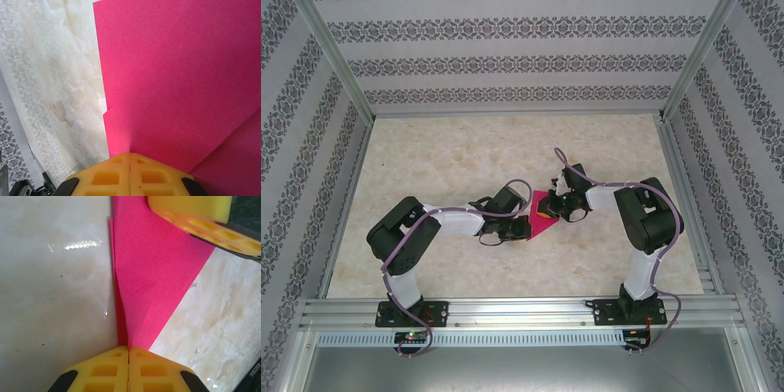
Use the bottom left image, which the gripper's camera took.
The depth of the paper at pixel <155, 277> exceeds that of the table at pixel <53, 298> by 2.7 cm.
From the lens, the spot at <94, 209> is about 6.6 cm away.
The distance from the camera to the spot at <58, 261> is 6.3 cm.
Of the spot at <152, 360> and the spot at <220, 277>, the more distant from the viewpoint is the spot at <220, 277>.
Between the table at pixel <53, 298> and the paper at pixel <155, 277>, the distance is 5.5 cm.
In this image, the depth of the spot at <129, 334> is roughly 8.9 cm.
